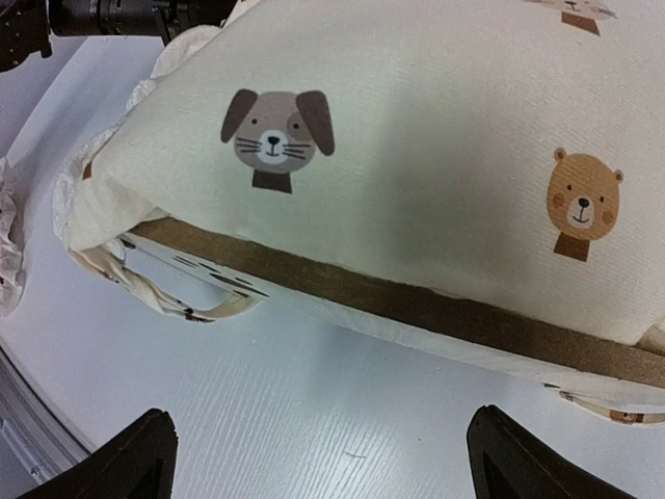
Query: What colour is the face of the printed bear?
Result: Orange-brown
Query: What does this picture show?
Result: A cream fabric item printed with cartoon animal faces and edged with a brown band lies on a white surface, with dark gripper fingers at the bottom of the view.
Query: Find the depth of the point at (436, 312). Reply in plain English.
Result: Looks like 0.101 m.
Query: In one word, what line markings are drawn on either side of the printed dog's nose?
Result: Whiskers
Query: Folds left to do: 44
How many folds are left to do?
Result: 44 folds
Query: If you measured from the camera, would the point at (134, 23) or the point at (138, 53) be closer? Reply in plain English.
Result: Pretty sure it's the point at (134, 23).
